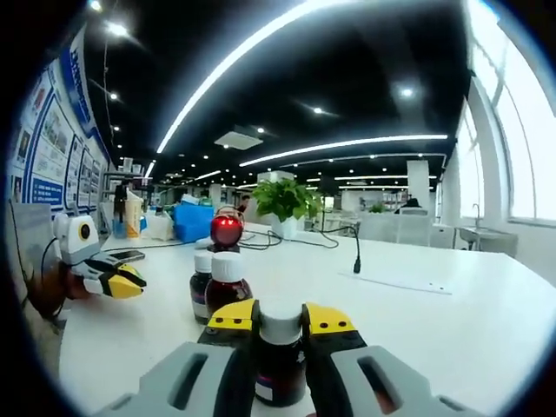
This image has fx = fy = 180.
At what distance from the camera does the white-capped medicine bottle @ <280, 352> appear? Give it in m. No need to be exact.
0.1

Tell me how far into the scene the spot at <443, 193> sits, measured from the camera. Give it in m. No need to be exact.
3.8

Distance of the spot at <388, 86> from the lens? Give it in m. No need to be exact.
2.0

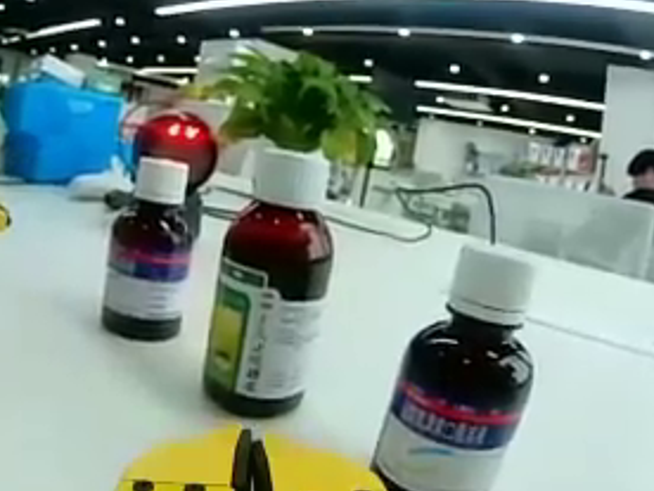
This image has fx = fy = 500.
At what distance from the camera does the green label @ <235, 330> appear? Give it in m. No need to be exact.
0.2

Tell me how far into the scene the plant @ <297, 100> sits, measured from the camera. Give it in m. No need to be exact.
0.9

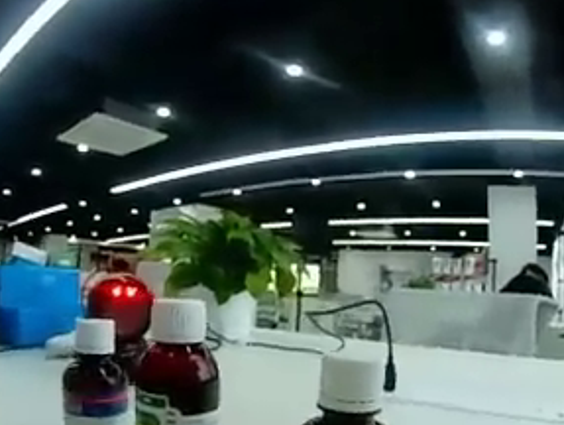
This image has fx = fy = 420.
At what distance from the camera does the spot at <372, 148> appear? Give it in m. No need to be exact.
4.7

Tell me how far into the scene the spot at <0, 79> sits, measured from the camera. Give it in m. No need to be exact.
3.2

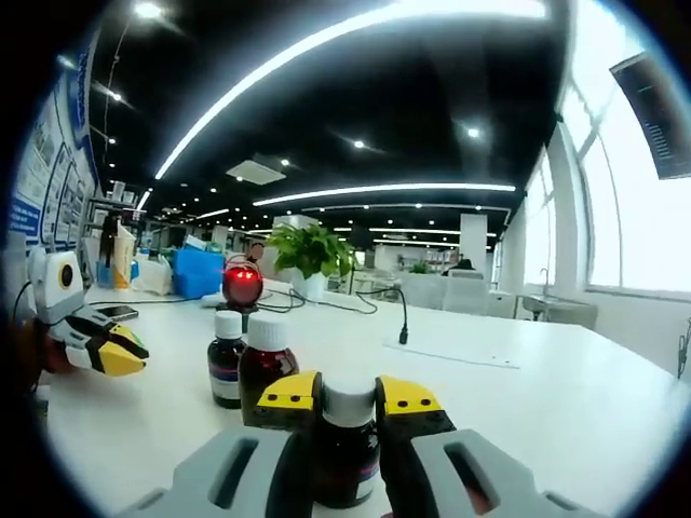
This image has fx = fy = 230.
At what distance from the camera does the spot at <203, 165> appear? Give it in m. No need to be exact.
3.5

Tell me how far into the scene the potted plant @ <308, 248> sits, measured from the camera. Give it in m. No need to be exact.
0.9

